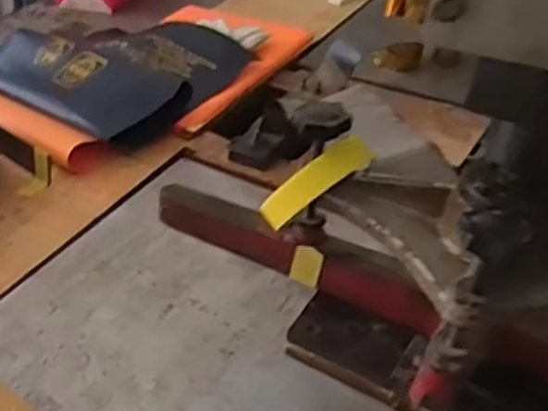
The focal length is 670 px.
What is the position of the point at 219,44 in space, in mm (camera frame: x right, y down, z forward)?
(-85, -237, 1011)

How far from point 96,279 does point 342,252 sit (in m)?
0.267

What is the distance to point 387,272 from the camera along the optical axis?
496 mm

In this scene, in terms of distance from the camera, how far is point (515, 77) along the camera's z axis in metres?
0.366

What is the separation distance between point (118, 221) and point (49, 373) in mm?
219

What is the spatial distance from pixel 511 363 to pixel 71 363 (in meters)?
0.338

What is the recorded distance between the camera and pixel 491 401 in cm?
46.7

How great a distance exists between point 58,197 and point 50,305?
0.187m

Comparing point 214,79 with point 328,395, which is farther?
point 214,79

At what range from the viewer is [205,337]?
0.606 metres

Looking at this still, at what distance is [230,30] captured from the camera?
102.3 cm

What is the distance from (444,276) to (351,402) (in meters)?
0.191

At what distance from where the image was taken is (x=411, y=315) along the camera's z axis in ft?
1.591

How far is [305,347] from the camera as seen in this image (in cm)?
50.2

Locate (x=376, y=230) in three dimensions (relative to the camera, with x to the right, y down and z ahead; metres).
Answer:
(0.060, 0.017, 0.450)

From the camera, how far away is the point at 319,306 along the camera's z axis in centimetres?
52.5

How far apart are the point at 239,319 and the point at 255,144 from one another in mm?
271

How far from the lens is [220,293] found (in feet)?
2.145

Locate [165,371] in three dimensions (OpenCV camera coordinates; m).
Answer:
(-0.095, 0.144, 0.571)
